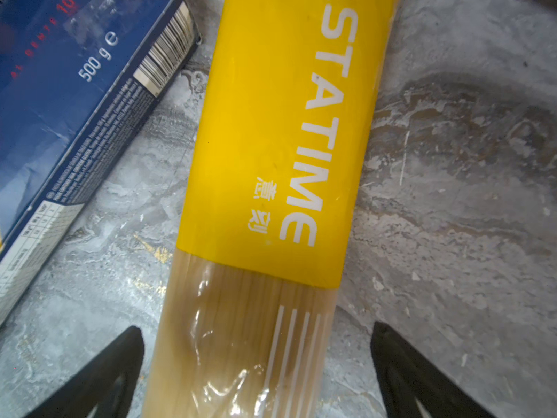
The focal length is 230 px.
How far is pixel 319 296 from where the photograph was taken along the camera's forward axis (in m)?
0.102

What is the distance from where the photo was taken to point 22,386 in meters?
0.129

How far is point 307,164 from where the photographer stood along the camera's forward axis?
0.098 m

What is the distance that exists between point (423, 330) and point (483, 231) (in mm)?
57

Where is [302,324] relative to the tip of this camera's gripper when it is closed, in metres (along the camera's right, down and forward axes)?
(0.018, -0.004, 0.005)

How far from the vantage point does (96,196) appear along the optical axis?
129mm

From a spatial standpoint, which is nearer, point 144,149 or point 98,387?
point 98,387

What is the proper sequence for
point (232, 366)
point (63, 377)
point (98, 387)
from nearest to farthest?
point (98, 387) < point (232, 366) < point (63, 377)

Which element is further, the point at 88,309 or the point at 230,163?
the point at 88,309

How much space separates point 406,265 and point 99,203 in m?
0.176

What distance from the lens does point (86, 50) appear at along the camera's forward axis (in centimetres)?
9.3

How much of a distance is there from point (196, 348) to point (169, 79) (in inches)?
5.01

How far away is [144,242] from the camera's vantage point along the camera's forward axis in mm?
129

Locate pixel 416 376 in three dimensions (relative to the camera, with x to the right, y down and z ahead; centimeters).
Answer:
(4.3, 4.9, 7.8)

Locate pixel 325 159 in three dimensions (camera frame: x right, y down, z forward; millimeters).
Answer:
(19, -19, 99)

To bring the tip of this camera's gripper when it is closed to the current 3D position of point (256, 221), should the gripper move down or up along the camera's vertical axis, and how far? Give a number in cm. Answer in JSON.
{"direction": "up", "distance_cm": 4.5}

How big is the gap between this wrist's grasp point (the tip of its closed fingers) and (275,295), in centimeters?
1.8

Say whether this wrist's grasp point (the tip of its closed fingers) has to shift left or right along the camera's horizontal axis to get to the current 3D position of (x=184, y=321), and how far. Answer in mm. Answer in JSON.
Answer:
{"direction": "left", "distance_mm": 31}

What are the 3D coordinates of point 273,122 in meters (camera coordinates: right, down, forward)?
(-0.003, -0.034, 0.098)

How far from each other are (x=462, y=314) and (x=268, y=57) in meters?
0.152

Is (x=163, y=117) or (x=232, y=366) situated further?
(x=163, y=117)

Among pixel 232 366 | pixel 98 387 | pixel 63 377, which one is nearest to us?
pixel 98 387

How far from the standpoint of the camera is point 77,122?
0.316ft

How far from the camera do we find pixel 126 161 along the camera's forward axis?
0.129 meters

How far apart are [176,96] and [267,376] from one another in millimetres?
141

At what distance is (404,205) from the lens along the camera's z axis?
0.131 meters

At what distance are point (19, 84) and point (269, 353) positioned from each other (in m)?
0.152
